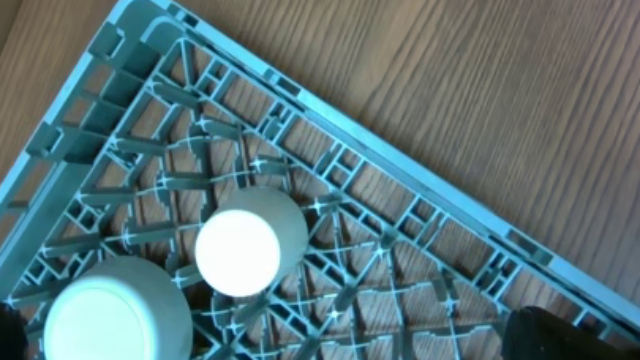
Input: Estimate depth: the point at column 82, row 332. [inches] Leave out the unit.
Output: 14.9
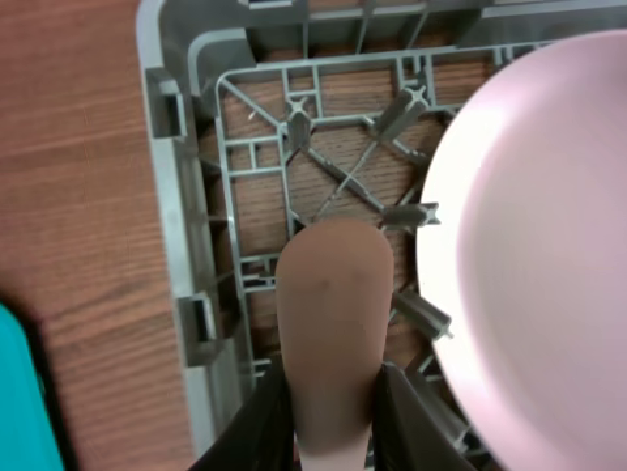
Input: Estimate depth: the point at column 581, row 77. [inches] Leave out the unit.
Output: 8.1
